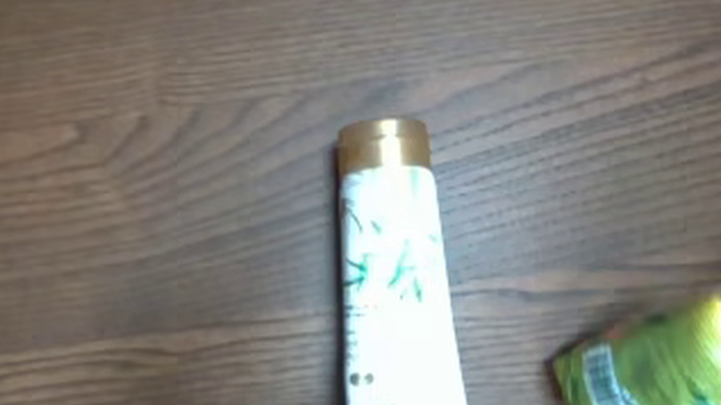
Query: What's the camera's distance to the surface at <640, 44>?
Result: 43.8 centimeters.
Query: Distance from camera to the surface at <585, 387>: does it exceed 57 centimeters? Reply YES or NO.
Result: NO.
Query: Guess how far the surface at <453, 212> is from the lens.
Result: 41.2 centimeters.
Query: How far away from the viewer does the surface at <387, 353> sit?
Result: 35.3 centimeters.
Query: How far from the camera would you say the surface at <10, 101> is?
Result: 40.7 centimeters.
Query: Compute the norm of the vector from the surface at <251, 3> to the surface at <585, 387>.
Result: 27.6 centimeters.
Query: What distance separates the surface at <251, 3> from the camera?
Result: 42.7 centimeters.
